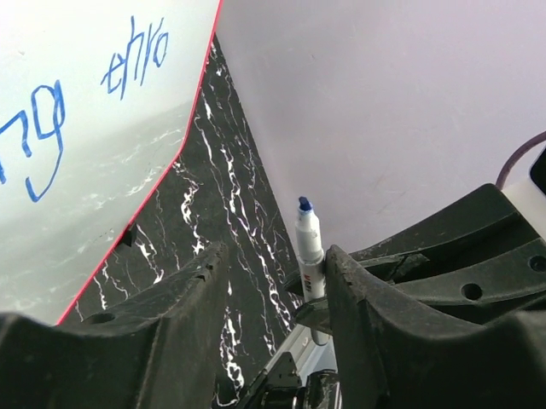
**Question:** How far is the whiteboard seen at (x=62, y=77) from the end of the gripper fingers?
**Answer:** 0.119 m.

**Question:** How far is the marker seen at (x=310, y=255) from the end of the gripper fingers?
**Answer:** 0.021 m.

